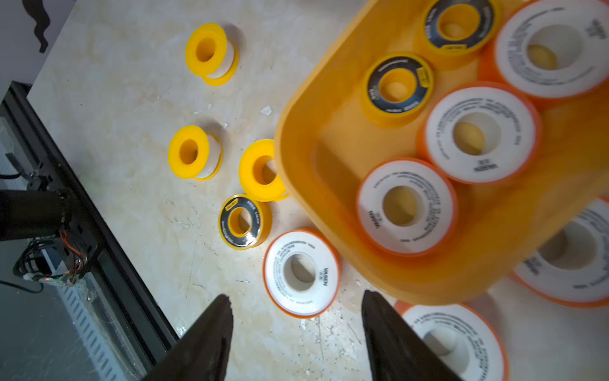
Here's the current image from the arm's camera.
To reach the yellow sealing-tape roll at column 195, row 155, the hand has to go left.
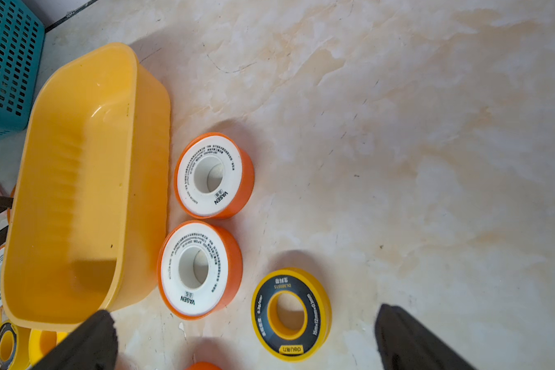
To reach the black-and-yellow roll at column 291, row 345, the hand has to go right.
